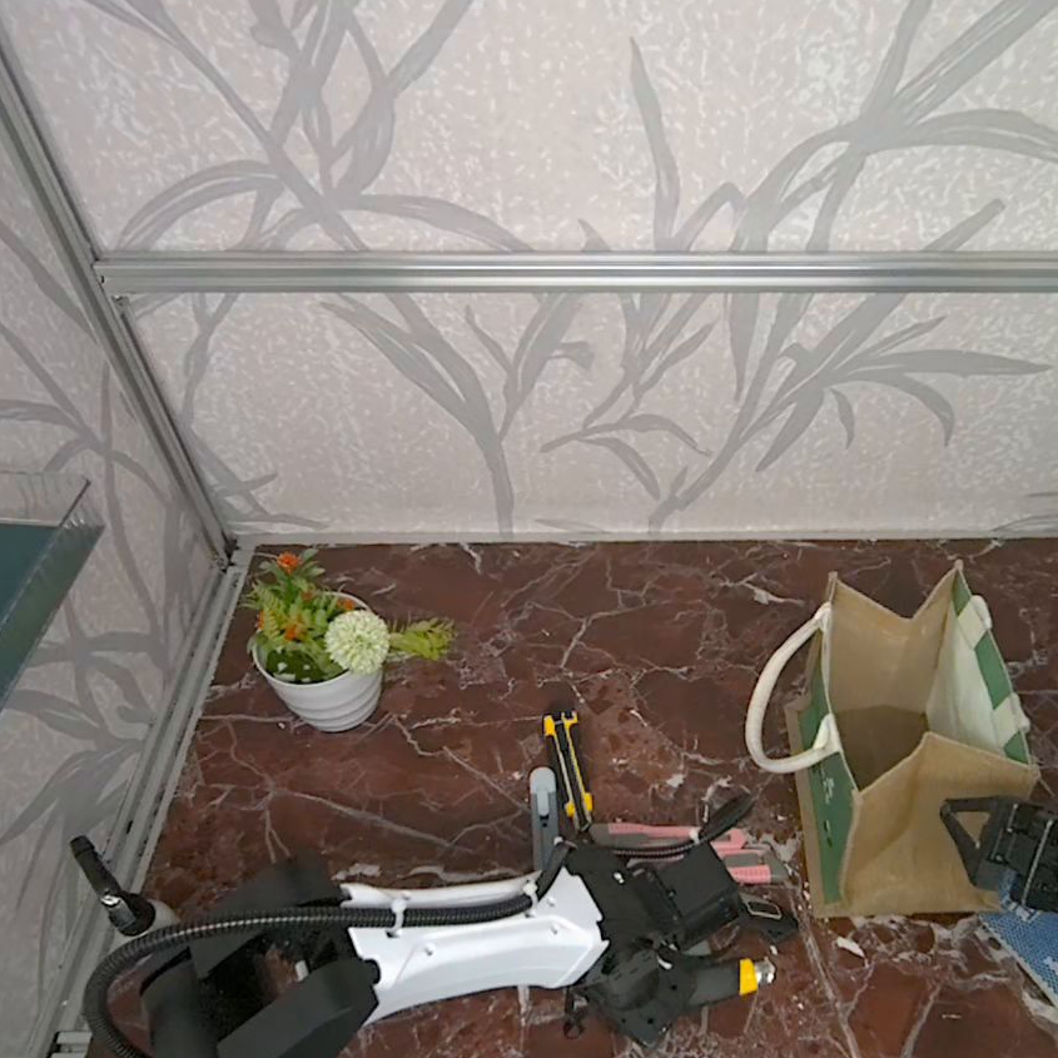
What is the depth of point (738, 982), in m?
0.848
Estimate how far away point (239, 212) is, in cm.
93.0
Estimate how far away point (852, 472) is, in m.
1.198
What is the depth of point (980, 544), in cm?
124.3
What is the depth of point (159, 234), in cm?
94.8
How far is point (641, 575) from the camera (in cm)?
119.8
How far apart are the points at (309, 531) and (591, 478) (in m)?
0.397
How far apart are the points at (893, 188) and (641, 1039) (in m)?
0.826
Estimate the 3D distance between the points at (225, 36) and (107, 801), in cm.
77.7
